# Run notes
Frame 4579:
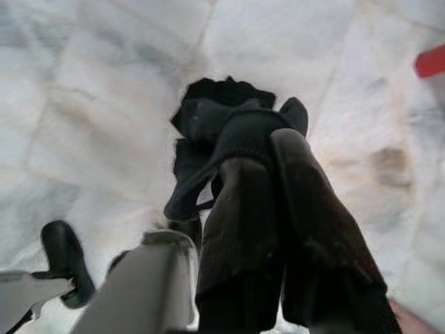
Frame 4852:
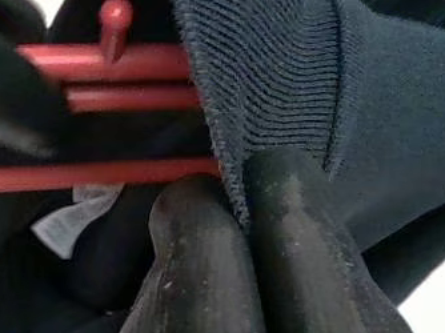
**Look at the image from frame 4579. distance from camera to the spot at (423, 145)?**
about 0.690 m

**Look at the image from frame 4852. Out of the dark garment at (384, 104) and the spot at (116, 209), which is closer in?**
the dark garment at (384, 104)

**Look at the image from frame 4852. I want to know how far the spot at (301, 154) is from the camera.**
about 0.096 m

